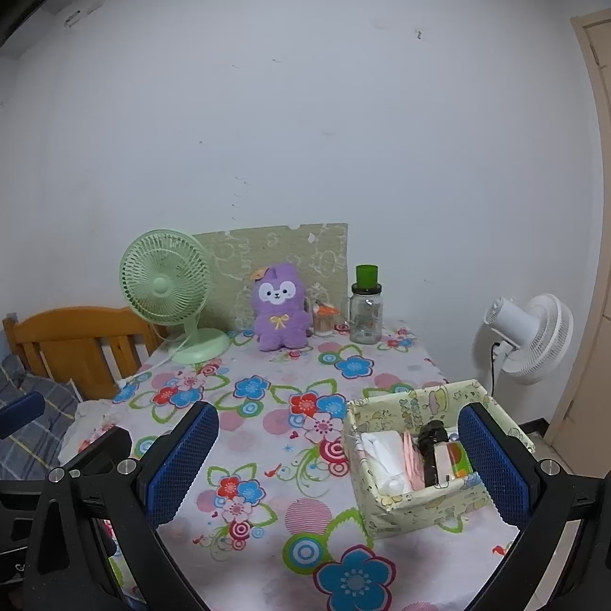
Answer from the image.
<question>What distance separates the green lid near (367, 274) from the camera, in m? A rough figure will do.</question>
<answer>Approx. 0.66 meters</answer>
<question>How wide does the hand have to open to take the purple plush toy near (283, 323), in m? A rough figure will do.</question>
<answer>Approx. 0.12 meters</answer>
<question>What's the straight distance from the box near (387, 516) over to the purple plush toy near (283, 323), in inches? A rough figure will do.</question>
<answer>Approx. 20 inches</answer>
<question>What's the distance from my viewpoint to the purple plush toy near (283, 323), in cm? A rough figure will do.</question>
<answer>Approx. 68 centimeters</answer>
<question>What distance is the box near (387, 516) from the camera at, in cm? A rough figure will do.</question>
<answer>Approx. 22 centimeters</answer>
